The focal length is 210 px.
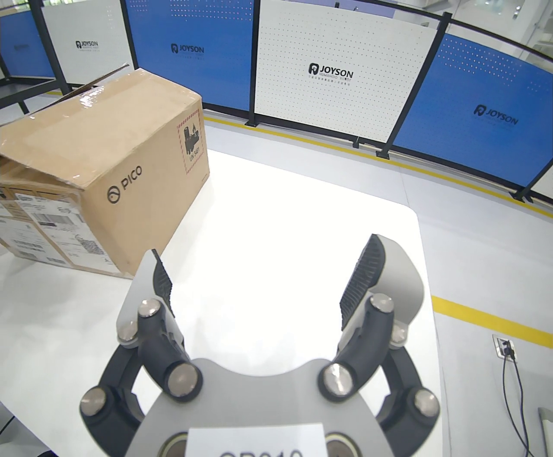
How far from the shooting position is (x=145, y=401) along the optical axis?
8.38 inches

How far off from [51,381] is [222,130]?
7.600ft

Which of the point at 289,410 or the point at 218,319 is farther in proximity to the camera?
the point at 218,319

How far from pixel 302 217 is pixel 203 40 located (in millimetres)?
2573

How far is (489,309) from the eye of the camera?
103.9 centimetres

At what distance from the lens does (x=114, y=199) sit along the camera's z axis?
22.1 cm

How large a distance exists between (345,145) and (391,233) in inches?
83.37

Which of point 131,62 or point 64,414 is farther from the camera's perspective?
point 131,62

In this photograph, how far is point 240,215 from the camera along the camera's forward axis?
1.332 feet

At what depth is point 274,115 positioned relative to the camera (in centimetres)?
233.3

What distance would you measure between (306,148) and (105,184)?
2.089 metres

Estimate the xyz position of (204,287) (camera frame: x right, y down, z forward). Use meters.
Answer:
(-0.092, 0.084, 0.304)

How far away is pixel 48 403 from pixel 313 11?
2594 mm

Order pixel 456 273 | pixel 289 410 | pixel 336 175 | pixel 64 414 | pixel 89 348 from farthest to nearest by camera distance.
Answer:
pixel 336 175 > pixel 456 273 > pixel 89 348 > pixel 64 414 > pixel 289 410

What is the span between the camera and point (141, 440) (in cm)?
4.7

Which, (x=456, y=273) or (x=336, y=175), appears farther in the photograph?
(x=336, y=175)

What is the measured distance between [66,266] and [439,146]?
2.792 m

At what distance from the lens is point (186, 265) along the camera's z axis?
12.76 inches

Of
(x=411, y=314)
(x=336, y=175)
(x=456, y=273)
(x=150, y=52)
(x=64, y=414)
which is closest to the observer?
(x=411, y=314)

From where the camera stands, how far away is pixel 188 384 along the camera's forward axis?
0.055 m

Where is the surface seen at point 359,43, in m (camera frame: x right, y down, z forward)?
(0.797, -1.637, 1.699)

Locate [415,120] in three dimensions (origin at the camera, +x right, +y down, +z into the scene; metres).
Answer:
(1.428, -1.065, 1.925)

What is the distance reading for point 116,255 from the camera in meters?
0.255
